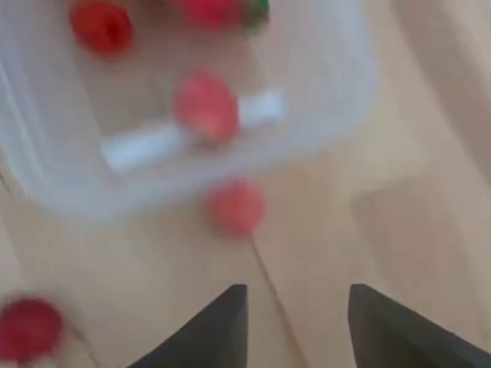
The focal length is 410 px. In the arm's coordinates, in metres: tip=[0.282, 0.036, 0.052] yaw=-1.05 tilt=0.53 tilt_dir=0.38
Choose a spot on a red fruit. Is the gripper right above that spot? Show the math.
Red fruit: pixel (234, 206)
Spot straight below the gripper: (277, 296)
Offset right in the image ≈ -0.020 m
Offset up in the image ≈ 0.036 m
Image right, in the arm's axes = (cos(yaw), sin(yaw)) = (cos(-1.05), sin(-1.05)) = (0.498, -0.867)
Image up, in the arm's axes = (-sin(yaw), cos(yaw)) = (0.867, 0.498)
Move = offset right * image right + offset up * image up = -0.020 * (0.498, -0.867) + 0.036 * (0.867, 0.498) = (0.021, 0.035) m
Goal = tip + move = (0.282, 0.036) + (0.021, 0.035) = (0.303, 0.071) m
Length of the move = sqrt(0.021^2 + 0.035^2) = 0.041 m
Lined up (within 0.02 m)? 0.041 >= 0.02, so no
